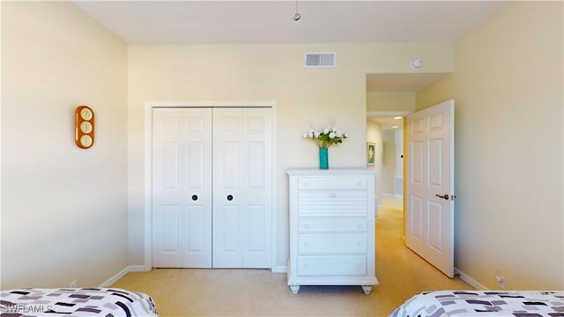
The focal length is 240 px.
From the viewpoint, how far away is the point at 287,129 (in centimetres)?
285

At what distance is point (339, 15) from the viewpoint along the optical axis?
2.27 m

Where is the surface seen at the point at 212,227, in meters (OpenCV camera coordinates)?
(-0.84, 0.84, 2.90)

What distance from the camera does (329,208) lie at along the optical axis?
235cm

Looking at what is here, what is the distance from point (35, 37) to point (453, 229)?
13.8 feet

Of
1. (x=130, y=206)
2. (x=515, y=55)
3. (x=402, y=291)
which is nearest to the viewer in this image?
(x=515, y=55)

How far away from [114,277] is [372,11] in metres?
3.83

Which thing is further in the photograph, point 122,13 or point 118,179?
point 118,179

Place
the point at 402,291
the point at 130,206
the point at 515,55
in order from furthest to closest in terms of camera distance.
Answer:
1. the point at 130,206
2. the point at 402,291
3. the point at 515,55

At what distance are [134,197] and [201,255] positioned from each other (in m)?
1.07

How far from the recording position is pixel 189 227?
291cm

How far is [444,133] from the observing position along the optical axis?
2688mm

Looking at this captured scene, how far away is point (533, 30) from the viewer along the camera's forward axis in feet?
6.19

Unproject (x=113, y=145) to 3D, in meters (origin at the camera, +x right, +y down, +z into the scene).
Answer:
(-1.87, -0.14, 2.64)

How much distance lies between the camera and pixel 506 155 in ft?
6.95

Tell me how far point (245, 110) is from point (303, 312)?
7.14ft

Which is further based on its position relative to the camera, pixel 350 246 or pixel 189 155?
pixel 189 155

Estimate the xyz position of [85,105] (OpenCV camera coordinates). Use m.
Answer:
(-1.87, -0.51, 2.27)

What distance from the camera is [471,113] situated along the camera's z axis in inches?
99.5

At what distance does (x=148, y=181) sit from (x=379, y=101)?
3.38 metres

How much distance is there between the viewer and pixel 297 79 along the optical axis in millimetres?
2842

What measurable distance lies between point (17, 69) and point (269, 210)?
8.05ft

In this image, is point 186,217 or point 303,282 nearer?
point 303,282
